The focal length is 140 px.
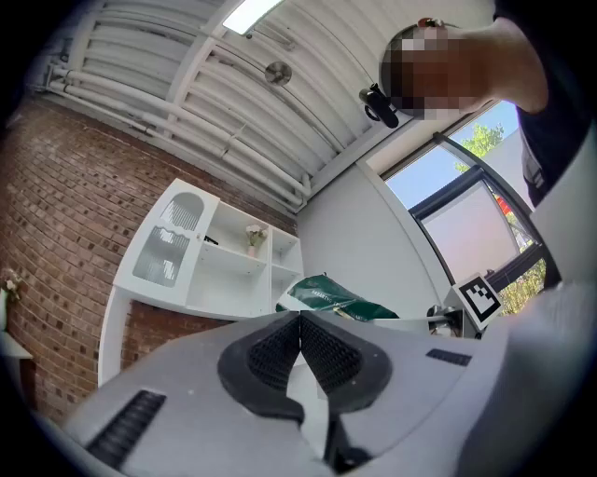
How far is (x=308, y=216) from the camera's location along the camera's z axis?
1922 millimetres

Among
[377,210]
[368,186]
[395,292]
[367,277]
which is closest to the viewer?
[395,292]

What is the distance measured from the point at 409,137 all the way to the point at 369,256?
1.514m

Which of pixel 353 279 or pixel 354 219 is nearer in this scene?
pixel 353 279

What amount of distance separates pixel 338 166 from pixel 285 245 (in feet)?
3.881

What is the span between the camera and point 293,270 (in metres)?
1.023

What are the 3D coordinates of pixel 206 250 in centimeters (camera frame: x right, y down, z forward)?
(-51.4, 6.6, 69.6)

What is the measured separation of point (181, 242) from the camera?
1.820 ft

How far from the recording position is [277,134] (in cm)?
142.4

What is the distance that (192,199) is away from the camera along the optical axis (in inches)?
27.51

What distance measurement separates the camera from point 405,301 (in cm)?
76.1

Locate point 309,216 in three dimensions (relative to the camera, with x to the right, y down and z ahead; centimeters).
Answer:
(13.3, -29.7, 190.3)

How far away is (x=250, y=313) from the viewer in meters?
0.827

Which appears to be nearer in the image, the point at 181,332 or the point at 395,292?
the point at 181,332

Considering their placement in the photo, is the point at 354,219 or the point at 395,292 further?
the point at 354,219

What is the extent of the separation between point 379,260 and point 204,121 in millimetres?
1906

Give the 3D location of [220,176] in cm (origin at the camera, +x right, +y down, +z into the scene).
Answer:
(-87.0, -68.3, 136.3)

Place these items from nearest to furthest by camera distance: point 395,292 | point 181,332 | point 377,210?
point 181,332, point 395,292, point 377,210

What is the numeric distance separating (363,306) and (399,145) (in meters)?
1.970

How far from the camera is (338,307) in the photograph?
0.178m

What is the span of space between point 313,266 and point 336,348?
1.471m

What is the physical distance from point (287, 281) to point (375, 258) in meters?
0.739

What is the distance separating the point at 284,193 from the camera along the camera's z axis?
5.227 feet
